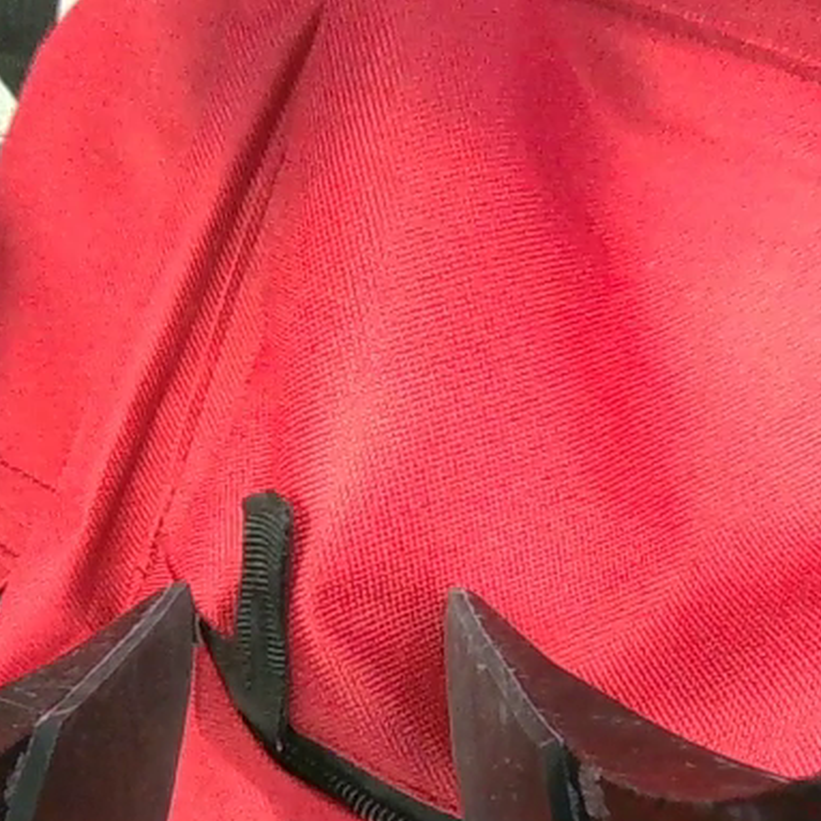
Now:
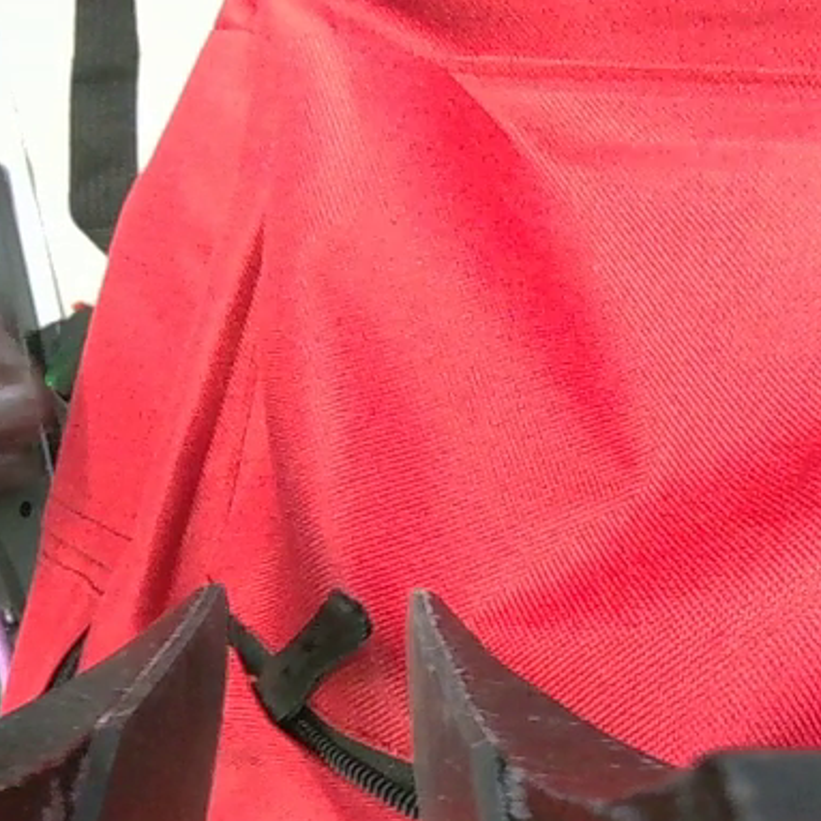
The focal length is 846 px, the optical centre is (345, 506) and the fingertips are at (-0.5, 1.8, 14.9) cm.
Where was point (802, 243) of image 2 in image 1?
out of view
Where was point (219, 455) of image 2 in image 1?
[182, 399]
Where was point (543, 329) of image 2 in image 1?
[590, 326]
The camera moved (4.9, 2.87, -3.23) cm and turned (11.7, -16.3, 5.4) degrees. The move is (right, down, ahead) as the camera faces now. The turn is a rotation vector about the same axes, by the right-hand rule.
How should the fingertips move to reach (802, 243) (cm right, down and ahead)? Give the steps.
Match in image 1: out of view, so can't triangulate
Estimated depth ≈ 16.7 cm
Right of the camera = (x - centre x) * depth / focal length = (802 - 345) * 16.7 / 846 = 9.0 cm
Down from the camera = (y - centre y) * depth / focal length = (243 - 506) * 16.7 / 846 = -5.2 cm
Offset = (right, down, depth) - fingertips = (9.0, -5.2, 16.7) - (-0.5, 1.8, 14.9) = (9.5, -7.0, 1.8) cm
Between the fingers? no
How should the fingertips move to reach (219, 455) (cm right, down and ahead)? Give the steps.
Match in image 1: (182, 399)
Lens distortion: small
Corrected for the turn = (182, 399) rotated by (-11.7, 16.3, -5.4) degrees = (425, 578)
Disparity in x = 425 - 219 = 206 px
Pixels from centre = 425 - 345 = 80 px
Depth = (focal length * move right - pixels from centre * move ahead) / disparity = (846 * 4.9 - 80 * (-3.23)) / 206 = (4145.4 - (-258.4)) / 206 = 4403.8 / 206 = 21.4 cm
Right of the camera = (x - centre x) * depth / focal length = (219 - 345) * 21.4 / 846 = -3.2 cm
Down from the camera = (y - centre y) * depth / focal length = (455 - 506) * 21.4 / 846 = -1.3 cm
Offset = (right, down, depth) - fingertips = (-3.2, -1.3, 21.4) - (-0.5, 1.8, 14.9) = (-2.7, -3.1, 6.5) cm
Between the fingers? no
